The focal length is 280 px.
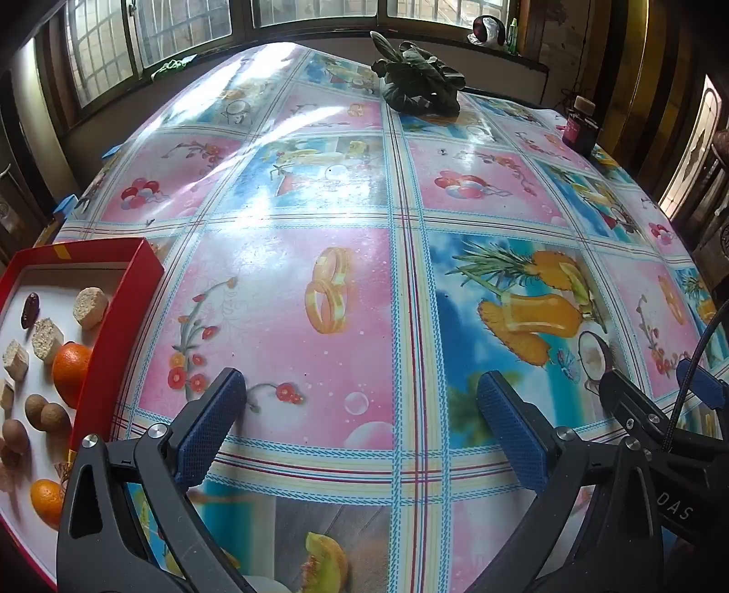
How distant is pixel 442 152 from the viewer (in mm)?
234

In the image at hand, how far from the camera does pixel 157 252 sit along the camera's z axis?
0.163 metres

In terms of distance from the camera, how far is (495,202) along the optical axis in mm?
188

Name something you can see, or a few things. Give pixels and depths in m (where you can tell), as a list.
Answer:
- table (365, 192): 0.189 m
- red tray (116, 315)

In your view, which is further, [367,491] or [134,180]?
[134,180]

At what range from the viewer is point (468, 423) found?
4.05 inches

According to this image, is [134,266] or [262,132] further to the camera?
[262,132]

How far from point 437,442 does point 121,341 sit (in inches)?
6.51

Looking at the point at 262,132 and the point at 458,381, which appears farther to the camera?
the point at 262,132

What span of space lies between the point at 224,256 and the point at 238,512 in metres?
0.140

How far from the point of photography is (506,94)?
0.922 m

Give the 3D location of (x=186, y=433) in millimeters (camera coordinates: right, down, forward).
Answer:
(-52, 40, 64)

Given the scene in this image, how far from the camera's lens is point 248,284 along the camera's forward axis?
0.144 meters

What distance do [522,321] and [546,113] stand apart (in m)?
0.568

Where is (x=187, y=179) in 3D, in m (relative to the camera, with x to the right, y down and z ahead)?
(-0.167, -0.114, 0.215)

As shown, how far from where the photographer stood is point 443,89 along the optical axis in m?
0.293

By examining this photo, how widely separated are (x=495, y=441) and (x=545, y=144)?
0.396m

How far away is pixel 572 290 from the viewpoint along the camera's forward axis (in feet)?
0.470
